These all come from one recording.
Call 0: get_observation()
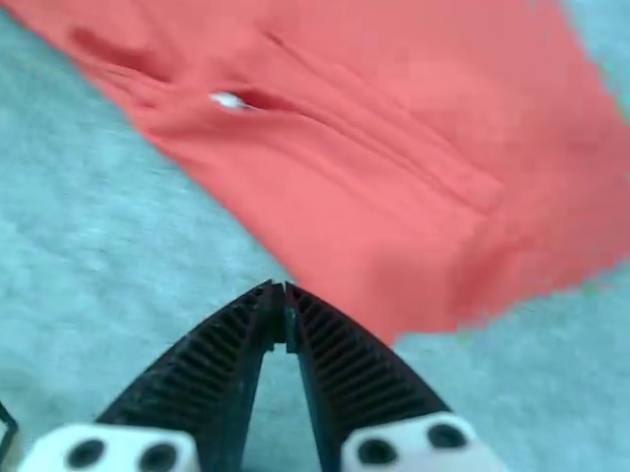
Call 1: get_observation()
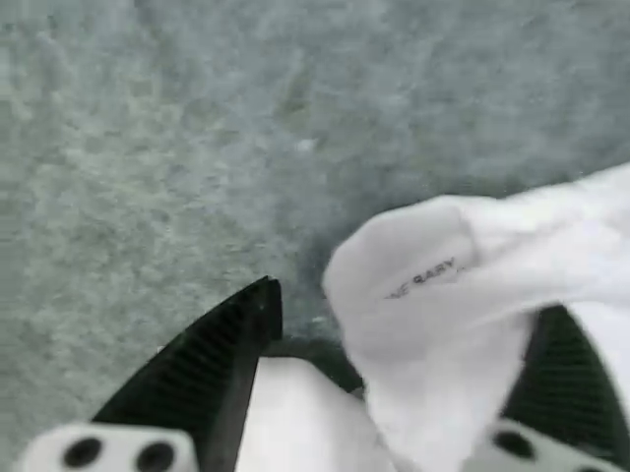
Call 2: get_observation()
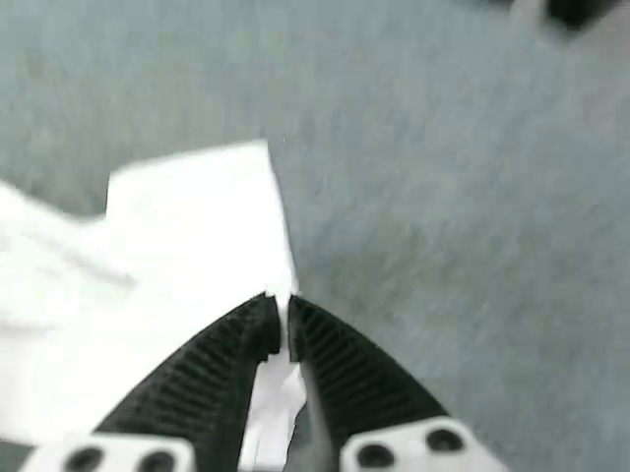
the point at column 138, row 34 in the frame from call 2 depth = 31.1 centimetres
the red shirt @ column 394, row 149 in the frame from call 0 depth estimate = 17.6 centimetres
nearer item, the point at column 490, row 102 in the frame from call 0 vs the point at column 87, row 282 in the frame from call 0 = the point at column 490, row 102 in the frame from call 0
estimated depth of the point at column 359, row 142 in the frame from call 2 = 32.2 centimetres
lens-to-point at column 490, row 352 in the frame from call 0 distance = 22.4 centimetres
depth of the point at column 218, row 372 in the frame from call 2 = 9.6 centimetres
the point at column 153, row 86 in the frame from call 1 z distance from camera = 10.5 centimetres
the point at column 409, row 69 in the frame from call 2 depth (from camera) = 33.0 centimetres
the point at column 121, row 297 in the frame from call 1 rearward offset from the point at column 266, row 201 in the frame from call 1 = 2.4 centimetres
